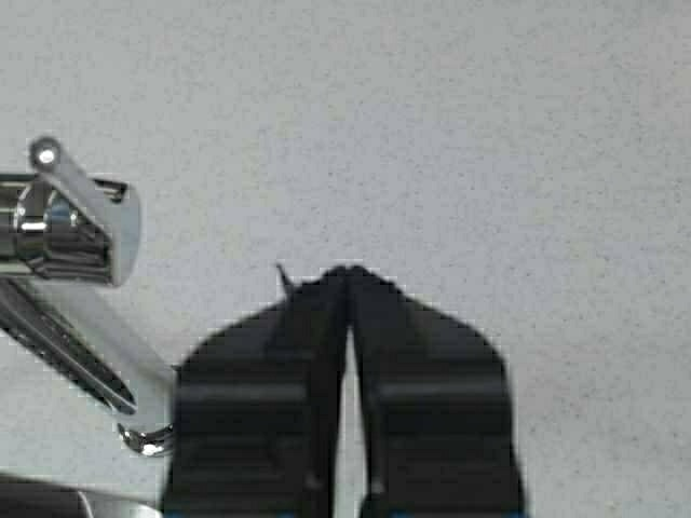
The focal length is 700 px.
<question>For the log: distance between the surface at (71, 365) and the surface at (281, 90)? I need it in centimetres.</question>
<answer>Straight line: 27.2 centimetres.</answer>
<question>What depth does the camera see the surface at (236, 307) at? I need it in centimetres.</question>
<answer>41.4 centimetres.</answer>
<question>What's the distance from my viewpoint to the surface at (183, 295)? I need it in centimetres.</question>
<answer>Around 42.7 centimetres.</answer>
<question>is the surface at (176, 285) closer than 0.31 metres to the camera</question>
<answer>nope</answer>
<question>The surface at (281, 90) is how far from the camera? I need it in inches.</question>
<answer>20.4 inches.</answer>
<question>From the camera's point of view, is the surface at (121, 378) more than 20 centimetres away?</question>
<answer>yep</answer>
